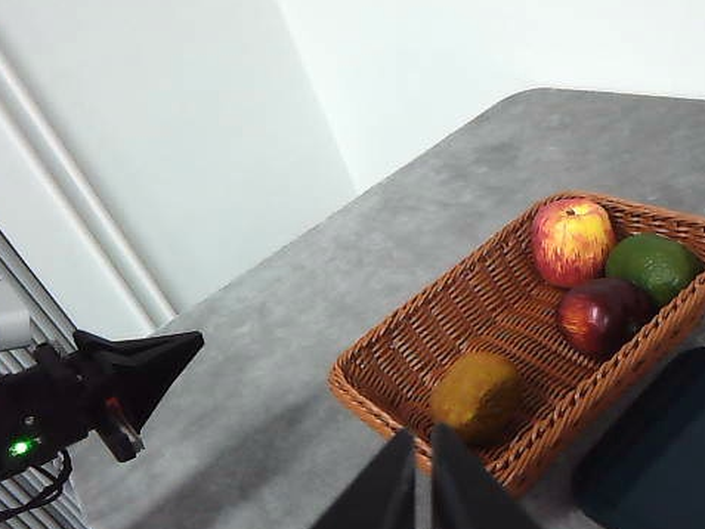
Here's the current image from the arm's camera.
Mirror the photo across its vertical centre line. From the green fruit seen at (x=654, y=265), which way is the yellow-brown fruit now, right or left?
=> right
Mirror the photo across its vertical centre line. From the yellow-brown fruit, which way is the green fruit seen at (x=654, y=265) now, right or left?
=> left
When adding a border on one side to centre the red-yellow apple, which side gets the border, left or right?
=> right
